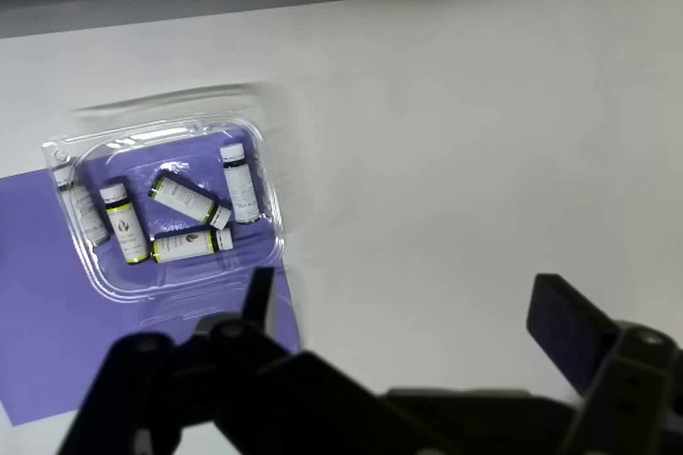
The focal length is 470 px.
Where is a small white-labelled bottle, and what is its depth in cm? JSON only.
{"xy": [122, 217], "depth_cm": 44.9}
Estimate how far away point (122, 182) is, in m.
0.450
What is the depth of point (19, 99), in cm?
42.6
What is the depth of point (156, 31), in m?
0.432
